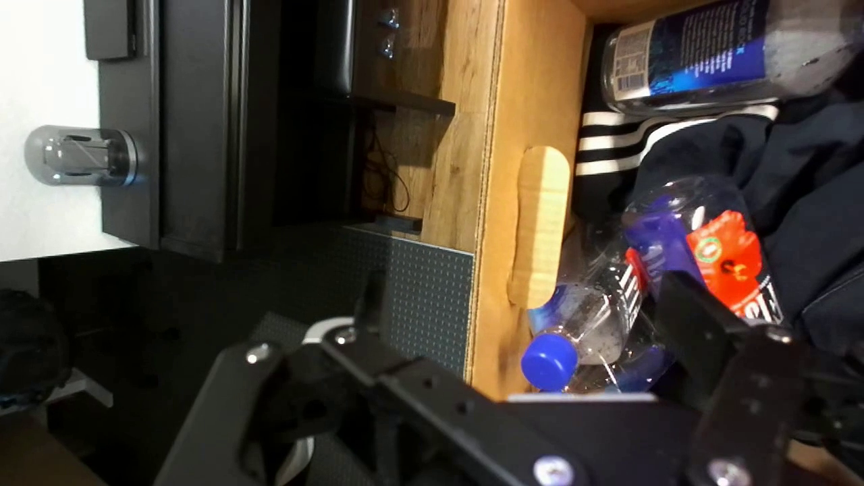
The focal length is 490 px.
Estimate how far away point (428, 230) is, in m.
1.683
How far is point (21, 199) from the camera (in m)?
1.038
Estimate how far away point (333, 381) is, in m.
0.109
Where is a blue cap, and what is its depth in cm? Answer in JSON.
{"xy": [550, 358], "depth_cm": 29.1}
